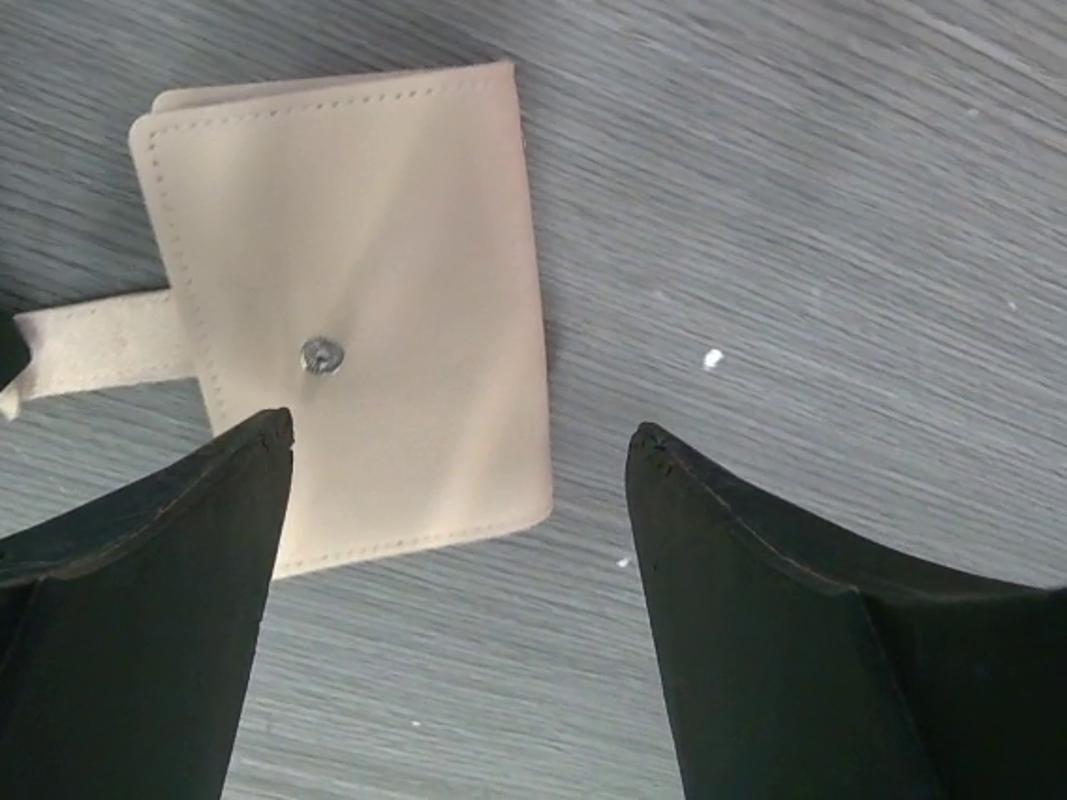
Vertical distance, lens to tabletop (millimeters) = 169
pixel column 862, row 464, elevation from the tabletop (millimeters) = 0
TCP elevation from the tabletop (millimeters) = 33
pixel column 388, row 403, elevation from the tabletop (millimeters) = 16
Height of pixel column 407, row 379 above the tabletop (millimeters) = 17
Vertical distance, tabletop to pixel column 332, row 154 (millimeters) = 17
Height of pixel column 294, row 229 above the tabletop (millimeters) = 17
